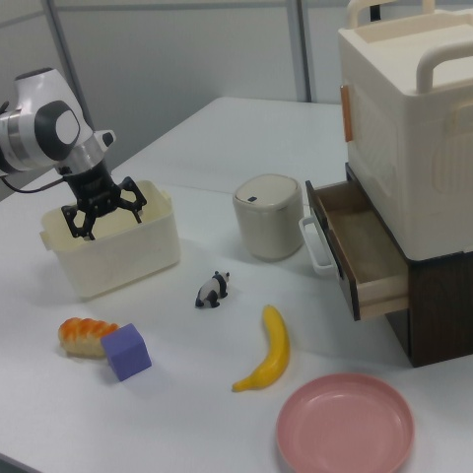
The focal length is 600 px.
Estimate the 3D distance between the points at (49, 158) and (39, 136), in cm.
3.9
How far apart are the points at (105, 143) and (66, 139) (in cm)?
15.5
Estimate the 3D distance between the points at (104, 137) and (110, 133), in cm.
2.2
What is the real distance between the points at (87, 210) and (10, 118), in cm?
24.2
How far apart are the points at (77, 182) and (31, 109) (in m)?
0.177
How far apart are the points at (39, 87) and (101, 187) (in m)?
0.209
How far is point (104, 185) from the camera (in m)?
1.104
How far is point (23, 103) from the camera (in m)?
0.950
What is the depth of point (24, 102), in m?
0.950
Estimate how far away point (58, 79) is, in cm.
100.0
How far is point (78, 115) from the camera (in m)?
1.035
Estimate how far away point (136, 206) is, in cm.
117.5
